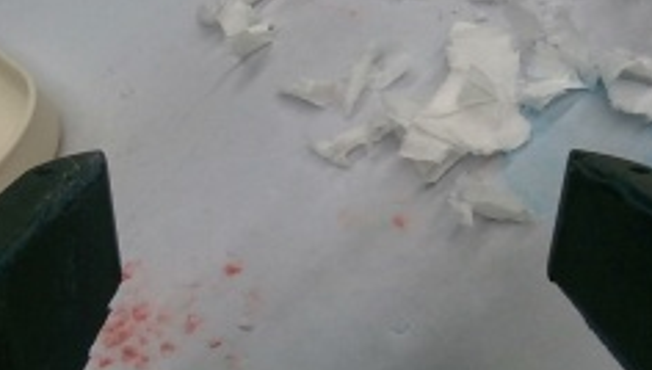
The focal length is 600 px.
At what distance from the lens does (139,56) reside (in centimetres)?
22.5

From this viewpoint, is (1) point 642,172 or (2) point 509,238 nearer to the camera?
(1) point 642,172

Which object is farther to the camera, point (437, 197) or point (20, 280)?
point (437, 197)

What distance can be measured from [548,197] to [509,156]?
0.63 inches

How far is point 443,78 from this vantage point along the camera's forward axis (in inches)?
7.15

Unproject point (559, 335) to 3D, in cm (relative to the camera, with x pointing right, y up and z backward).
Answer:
(5.1, -3.3, -13.0)

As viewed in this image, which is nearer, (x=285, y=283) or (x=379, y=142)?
(x=285, y=283)

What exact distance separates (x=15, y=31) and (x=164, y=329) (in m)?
0.174

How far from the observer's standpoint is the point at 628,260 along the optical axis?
0.090m

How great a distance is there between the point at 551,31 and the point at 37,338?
160 mm

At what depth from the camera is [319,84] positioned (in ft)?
0.633

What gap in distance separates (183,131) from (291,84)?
0.038 meters

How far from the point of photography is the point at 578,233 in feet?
0.331

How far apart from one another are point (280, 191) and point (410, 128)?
0.040 m

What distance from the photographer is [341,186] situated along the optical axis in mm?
167

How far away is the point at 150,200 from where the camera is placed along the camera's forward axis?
0.592ft

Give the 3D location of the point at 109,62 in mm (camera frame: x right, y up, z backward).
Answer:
(-82, 46, -228)

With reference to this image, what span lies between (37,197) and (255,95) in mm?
116

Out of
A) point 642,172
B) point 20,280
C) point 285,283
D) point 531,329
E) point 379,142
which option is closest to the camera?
point 20,280

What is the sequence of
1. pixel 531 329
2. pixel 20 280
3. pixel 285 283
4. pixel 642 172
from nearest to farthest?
pixel 20 280, pixel 642 172, pixel 531 329, pixel 285 283

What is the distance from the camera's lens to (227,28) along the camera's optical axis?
0.725 feet

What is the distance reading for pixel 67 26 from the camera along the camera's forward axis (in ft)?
0.823

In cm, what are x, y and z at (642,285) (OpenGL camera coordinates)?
(4.5, -1.5, -8.7)
